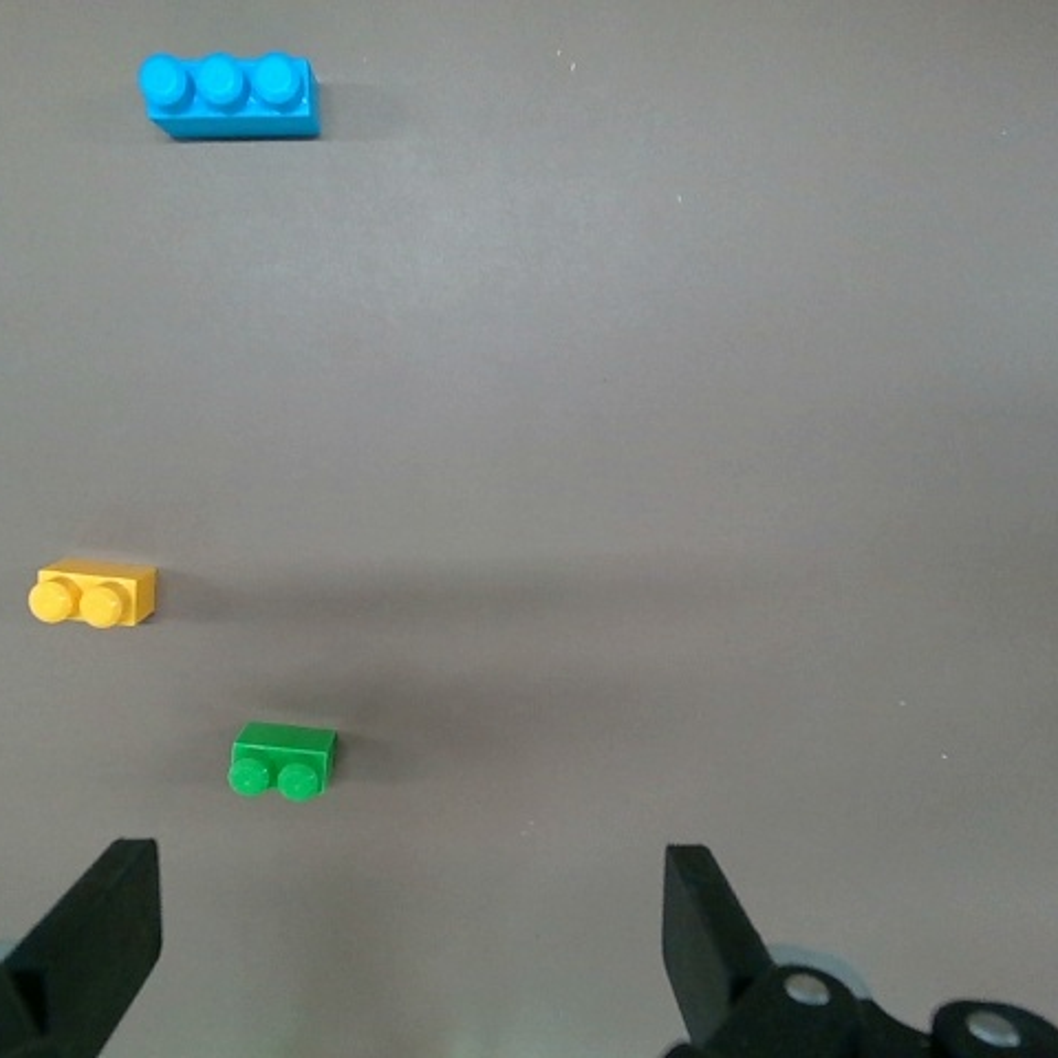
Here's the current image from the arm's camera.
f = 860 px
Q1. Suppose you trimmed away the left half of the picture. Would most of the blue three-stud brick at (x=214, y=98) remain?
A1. no

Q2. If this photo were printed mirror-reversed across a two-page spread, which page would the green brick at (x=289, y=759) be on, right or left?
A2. right

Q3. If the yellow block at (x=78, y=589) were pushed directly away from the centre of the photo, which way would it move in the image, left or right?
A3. left

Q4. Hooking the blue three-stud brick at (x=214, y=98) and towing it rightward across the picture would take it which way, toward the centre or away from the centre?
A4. toward the centre

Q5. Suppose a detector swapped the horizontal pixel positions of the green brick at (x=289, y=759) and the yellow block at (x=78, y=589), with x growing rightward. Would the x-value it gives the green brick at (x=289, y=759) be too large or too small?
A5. too small

